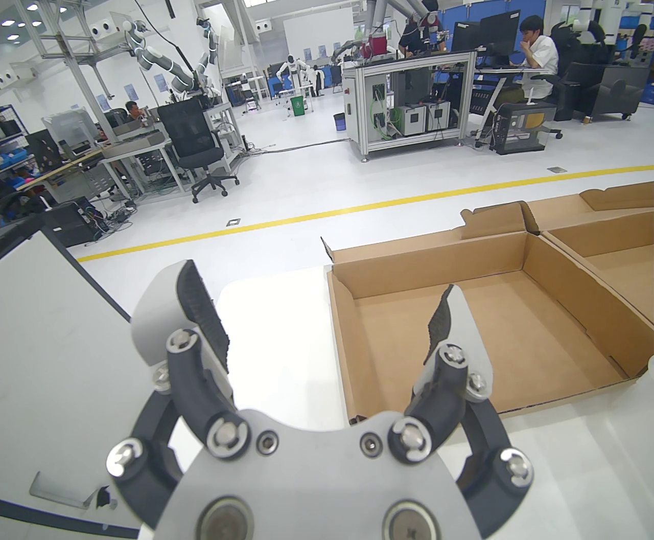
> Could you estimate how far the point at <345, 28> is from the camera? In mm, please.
Its depth is about 5082 millimetres.
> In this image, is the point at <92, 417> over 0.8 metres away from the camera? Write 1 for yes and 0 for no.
0
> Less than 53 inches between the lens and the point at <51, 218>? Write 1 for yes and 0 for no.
0
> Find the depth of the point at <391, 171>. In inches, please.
It's roughly 100.6 inches from the lens.
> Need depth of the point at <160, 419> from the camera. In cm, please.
7.4 centimetres from the camera.
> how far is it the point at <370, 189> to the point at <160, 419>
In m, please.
About 2.475 metres, straight-line.
